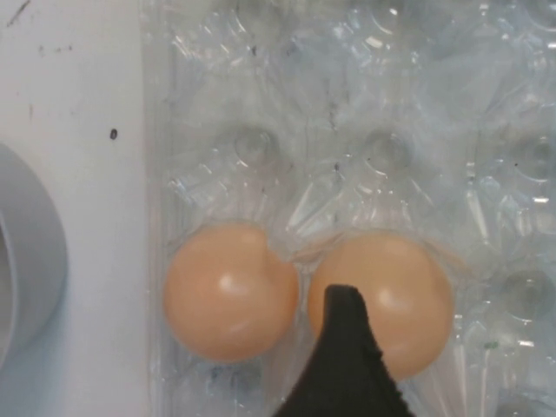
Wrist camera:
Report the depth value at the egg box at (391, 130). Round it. 20 cm
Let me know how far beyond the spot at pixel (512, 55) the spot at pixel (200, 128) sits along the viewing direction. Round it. 3 cm
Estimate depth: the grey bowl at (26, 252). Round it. 21 cm
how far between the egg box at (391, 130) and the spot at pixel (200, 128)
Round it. 8 cm
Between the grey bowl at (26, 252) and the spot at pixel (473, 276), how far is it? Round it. 17 cm
